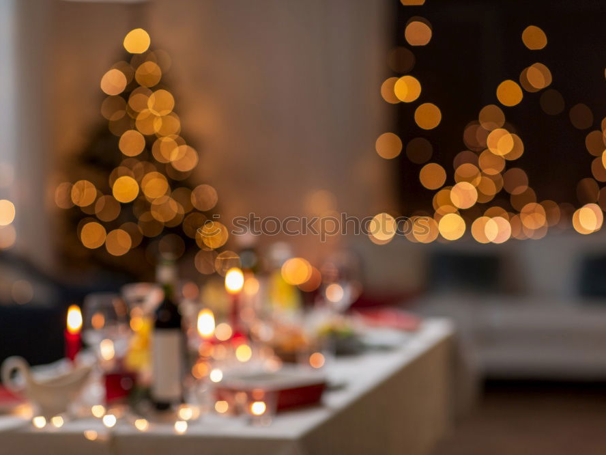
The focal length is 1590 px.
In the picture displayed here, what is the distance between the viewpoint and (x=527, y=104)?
10.5 m

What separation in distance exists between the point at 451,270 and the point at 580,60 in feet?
6.58

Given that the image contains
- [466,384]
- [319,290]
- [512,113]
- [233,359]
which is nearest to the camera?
[233,359]

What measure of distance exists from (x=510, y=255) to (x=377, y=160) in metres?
1.83

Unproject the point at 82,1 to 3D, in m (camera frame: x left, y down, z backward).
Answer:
(1.49, -1.53, -10.72)

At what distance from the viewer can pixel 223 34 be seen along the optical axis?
11351 mm

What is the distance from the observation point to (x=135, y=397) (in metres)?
2.97

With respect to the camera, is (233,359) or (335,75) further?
(335,75)

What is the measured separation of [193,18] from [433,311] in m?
3.55

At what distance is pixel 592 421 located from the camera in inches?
284

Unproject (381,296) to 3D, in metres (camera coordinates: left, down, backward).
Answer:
(-0.45, 0.40, -9.06)

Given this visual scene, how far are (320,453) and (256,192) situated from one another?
28.5ft

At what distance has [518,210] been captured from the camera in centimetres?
1041

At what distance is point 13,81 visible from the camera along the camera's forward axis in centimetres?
882

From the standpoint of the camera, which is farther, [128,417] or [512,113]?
[512,113]

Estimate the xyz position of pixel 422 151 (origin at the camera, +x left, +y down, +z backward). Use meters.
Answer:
(-0.83, -0.53, -10.98)

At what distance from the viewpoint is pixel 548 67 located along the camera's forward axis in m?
10.5

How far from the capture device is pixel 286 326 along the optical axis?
4022mm

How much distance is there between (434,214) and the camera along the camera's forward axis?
1079cm

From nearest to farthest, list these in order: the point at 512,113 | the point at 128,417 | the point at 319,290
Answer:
the point at 128,417, the point at 319,290, the point at 512,113

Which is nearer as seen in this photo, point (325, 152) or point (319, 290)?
point (319, 290)

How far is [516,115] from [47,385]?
26.2ft

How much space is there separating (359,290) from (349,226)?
77.4 inches
